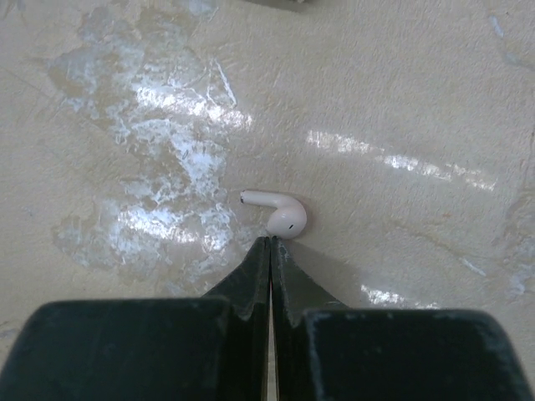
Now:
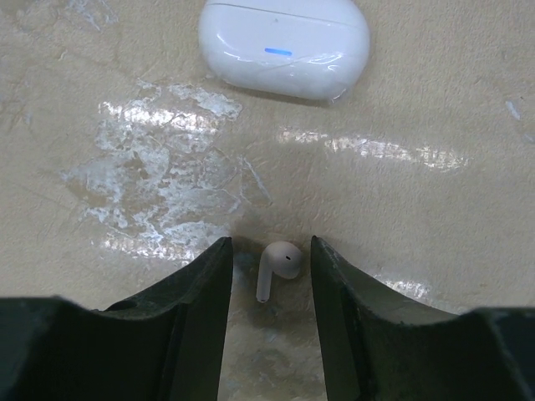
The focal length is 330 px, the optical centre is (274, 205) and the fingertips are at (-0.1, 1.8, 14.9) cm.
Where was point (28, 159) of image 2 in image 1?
[17, 45]
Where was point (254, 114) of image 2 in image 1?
[229, 15]
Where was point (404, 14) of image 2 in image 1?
out of view
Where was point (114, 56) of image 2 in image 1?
out of view
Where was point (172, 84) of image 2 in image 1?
out of view
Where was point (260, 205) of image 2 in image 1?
[224, 107]
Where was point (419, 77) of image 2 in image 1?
out of view
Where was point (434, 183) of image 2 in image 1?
[403, 99]
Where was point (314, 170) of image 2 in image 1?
[281, 75]
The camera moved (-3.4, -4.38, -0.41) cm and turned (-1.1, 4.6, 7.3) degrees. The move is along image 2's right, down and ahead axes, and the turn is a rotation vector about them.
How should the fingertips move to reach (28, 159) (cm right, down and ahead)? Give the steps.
In image 1: (17, 45)
Lens distortion: small
With the camera's turn undone = (17, 45) rotated by (1.1, -4.6, -7.3) degrees = (-52, 64)
Shift in y = 64 - 159 = -95 px
Pixels from centre = 64 - 205 = -141 px
Depth = (focal length · move down - pixels from centre · move ahead) / shift = (330 · (-4.38) - (-141) · (-0.41)) / (-95) = (-1445.4 - 57.81) / (-95) = -1503.21 / (-95) = 15.8 cm
Right of the camera ≈ -12.0 cm
Down from the camera ≈ -2.3 cm
Offset = (right, down, depth) - fingertips = (-12.0, -2.3, 15.8) - (-0.1, 1.8, 14.9) = (-11.9, -4.1, 0.9) cm
Would the fingertips close on that exact spot? no
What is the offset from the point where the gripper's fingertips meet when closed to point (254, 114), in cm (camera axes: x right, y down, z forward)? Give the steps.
In image 1: (229, 15)
Lens distortion: small
With the camera's turn undone = (229, 15) rotated by (1.1, -4.6, -7.3) degrees = (176, 12)
Shift in y = 12 - 114 = -102 px
Pixels from centre = 12 - 205 = -193 px
Depth = (focal length · move down - pixels from centre · move ahead) / shift = (330 · (-4.38) - (-193) · (-0.41)) / (-102) = (-1445.4 - 79.13) / (-102) = -1524.53 / (-102) = 14.9 cm
Right of the camera = (x - centre x) · depth / focal length = (254 - 274) · 14.9 / 330 = -0.9 cm
Down from the camera = (y - centre y) · depth / focal length = (114 - 205) · 14.9 / 330 = -4.1 cm
Offset = (right, down, depth) - fingertips = (-0.9, -4.1, 14.9) - (-0.1, 1.8, 14.9) = (-0.8, -5.9, 0.0) cm
Would the fingertips close on that exact spot? no
